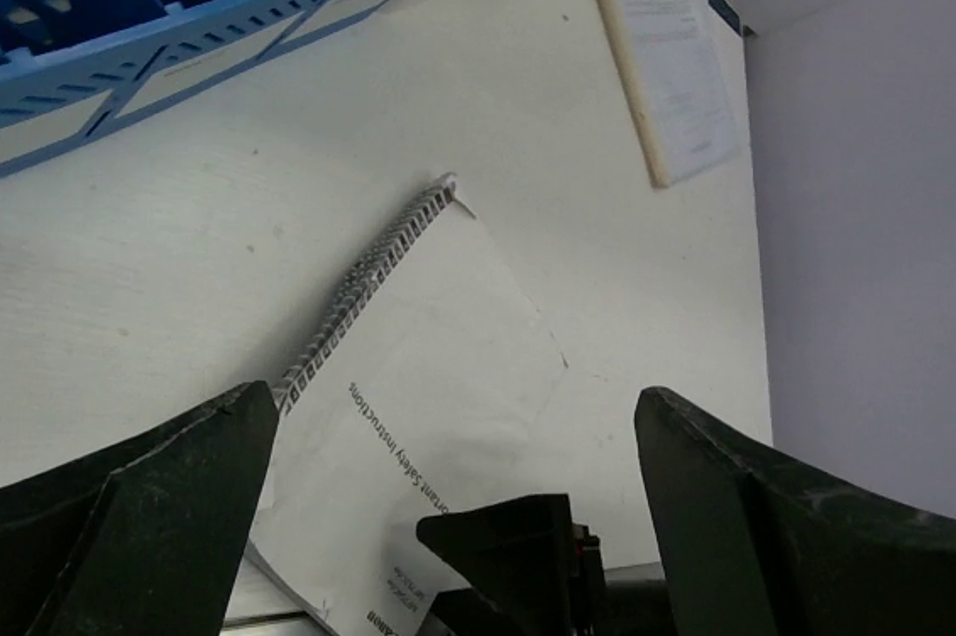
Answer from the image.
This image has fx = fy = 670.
Operator: From the wrist camera, does the floppy white paper sheaf seen at x=408, y=430 show up left or right of the gripper?
Robot: left
Operator: From the wrist camera, does the blue file rack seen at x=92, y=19 show up left or right of the gripper?
Robot: left
Operator: Compute the depth of the floppy white paper sheaf seen at x=408, y=430 in camera coordinates. (in millimetres) A rough figure will do. Just the number.
Robot: 413
Operator: How far should I advance the hand so its fingertips are level with the blue file rack in millimetres? A rough figure will do. Just the number.
Robot: 153
